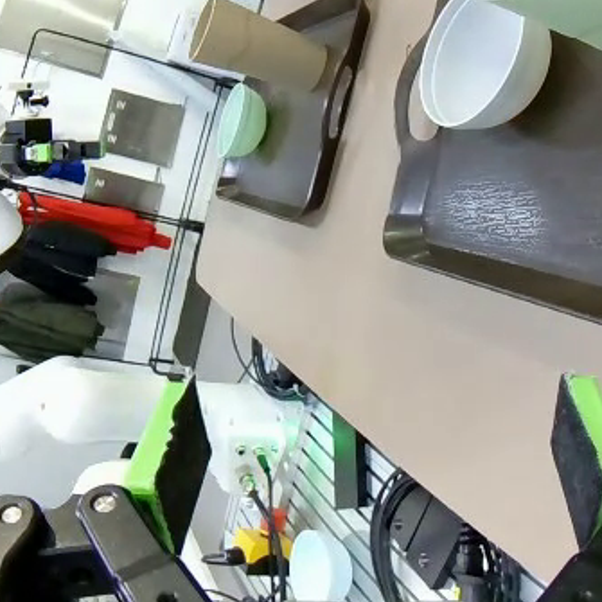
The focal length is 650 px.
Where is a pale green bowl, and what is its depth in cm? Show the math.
Location: (243, 115)
Edges: (231, 158), (254, 89)
Size in pixels = sqrt((254 - 231)^2 + (158 - 89)^2) = 73 px
True size ≈ 10.3 cm
Depth = focal length * true size / size in pixels = 650 * 10.3 / 73 = 91.7 cm
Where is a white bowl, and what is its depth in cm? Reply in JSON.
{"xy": [487, 56], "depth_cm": 47.7}
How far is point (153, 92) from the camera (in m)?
4.197
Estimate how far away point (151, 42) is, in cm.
408.5
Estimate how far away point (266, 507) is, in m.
0.900
